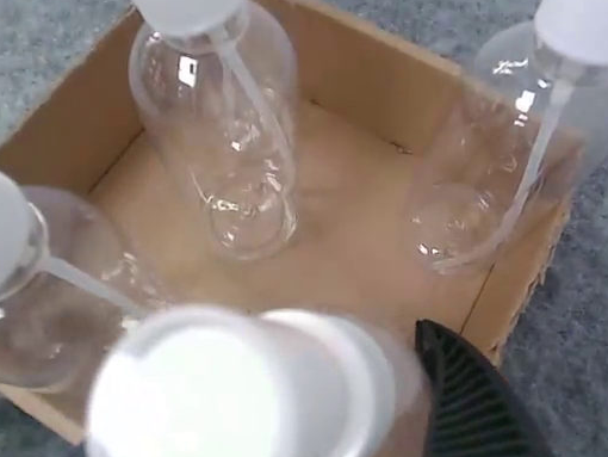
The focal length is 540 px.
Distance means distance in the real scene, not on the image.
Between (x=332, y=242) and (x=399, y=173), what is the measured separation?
52 millimetres

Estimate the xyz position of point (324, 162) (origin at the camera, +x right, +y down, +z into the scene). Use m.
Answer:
(0.011, -0.034, 0.276)

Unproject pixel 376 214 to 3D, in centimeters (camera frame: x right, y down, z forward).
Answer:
(3.6, -0.7, 26.5)

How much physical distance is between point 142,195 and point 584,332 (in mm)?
211

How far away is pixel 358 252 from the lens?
0.844 ft

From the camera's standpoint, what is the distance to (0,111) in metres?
0.28

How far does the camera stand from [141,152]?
0.28 meters

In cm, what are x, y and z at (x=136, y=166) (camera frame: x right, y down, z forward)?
(-8.4, -3.1, 27.6)

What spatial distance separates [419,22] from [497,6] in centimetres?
5.1

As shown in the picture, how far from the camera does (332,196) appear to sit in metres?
0.27

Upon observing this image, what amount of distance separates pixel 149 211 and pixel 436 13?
0.688 ft

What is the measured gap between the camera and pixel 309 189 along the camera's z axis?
0.888 ft

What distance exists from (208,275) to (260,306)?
0.096 ft

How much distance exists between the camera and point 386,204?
0.27m

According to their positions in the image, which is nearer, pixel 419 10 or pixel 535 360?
pixel 535 360

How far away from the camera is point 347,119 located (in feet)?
0.94

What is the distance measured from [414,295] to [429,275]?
12mm

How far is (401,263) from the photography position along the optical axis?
0.834 ft

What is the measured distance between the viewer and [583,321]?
221 mm
